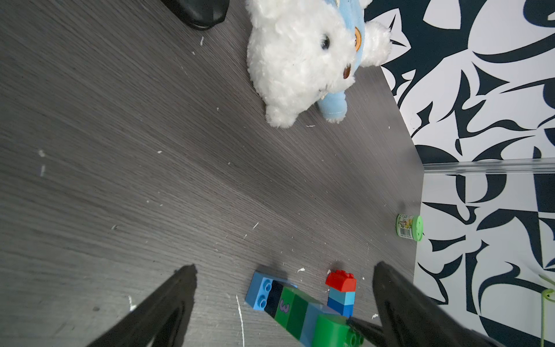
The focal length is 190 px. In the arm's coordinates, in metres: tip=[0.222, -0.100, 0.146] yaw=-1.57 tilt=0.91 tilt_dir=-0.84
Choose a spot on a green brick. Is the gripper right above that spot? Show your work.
Green brick: pixel (334, 334)
Going straight down, the gripper lands at: (190, 231)
Error right in the picture ≈ 0.081 m
Error up in the picture ≈ -0.075 m
Picture right, in the arm's axes = (cos(yaw), sin(yaw)) = (cos(-1.57), sin(-1.57)) = (0.001, -1.000)
Picture up, in the arm's axes = (-sin(yaw), cos(yaw)) = (1.000, 0.001)
Move = error right × picture right + error up × picture up = 0.081 × (0.001, -1.000) + (-0.075) × (1.000, 0.001) = (-0.075, -0.081) m
Target = tip + move = (0.222, -0.100) + (-0.075, -0.081) = (0.147, -0.181) m
Length of the move = √((-0.075)² + (-0.081)²) = 0.110 m
Lined up (within 0.02 m)? 0.110 ≥ 0.02, so no
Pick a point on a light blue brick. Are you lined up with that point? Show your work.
Light blue brick: pixel (261, 282)
Going straight down, the gripper lands at: (190, 231)
Error right in the picture ≈ 0.075 m
Error up in the picture ≈ -0.064 m
Picture right, in the arm's axes = (cos(yaw), sin(yaw)) = (cos(-1.57), sin(-1.57)) = (0.001, -1.000)
Picture up, in the arm's axes = (-sin(yaw), cos(yaw)) = (1.000, 0.001)
Move = error right × picture right + error up × picture up = 0.075 × (0.001, -1.000) + (-0.064) × (1.000, 0.001) = (-0.064, -0.075) m
Target = tip + move = (0.222, -0.100) + (-0.064, -0.075) = (0.158, -0.175) m
Length of the move = √((-0.064)² + (-0.075)²) = 0.099 m
Lined up (within 0.02 m)? 0.099 ≥ 0.02, so no
